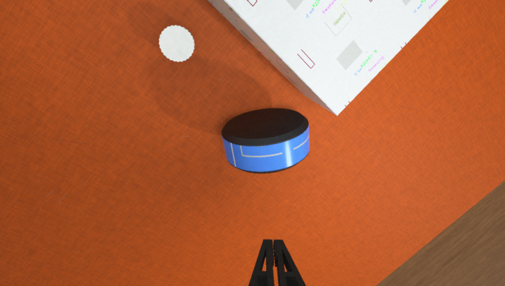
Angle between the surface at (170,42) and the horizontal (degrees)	0 degrees
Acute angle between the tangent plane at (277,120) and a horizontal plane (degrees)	90 degrees
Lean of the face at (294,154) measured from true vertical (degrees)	68 degrees
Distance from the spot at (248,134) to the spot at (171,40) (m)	0.10 m
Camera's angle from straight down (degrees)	27 degrees
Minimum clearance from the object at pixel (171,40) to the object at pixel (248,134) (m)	0.07 m
